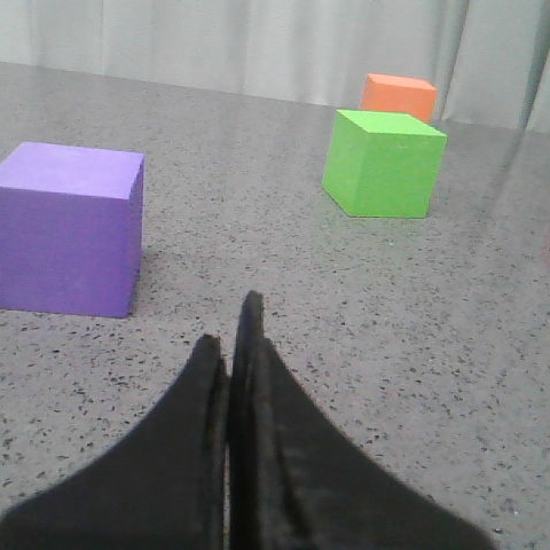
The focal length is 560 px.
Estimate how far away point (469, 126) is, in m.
0.71
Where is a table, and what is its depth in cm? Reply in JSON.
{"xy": [468, 344], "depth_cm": 27.3}
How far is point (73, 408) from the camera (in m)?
0.21
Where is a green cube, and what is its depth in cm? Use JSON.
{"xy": [385, 162], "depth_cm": 38.7}
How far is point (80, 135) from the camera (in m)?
0.50
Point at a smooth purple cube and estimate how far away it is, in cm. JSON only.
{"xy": [64, 227], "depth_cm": 23.7}
